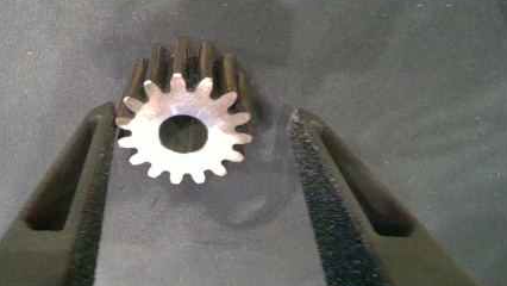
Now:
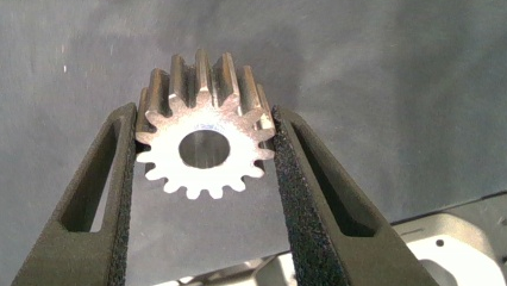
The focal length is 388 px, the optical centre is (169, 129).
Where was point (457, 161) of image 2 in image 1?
out of view
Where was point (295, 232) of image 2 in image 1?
on the gripper
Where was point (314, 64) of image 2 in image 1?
[455, 194]
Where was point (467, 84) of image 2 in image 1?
out of view
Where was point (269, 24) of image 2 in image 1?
[445, 140]
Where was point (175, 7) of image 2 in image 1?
[366, 84]
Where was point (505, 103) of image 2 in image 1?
out of view
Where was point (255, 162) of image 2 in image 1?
on the gripper
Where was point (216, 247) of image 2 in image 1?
out of view
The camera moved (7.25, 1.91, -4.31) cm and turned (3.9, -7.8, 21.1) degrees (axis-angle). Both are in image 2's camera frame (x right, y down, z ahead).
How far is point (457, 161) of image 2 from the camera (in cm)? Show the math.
Match in image 1: out of view, so can't triangulate
Depth by eye ~ 21.7 cm
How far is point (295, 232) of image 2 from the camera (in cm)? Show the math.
Match in image 1: it moves with the camera, so can't triangulate
Depth by eye ~ 9.7 cm
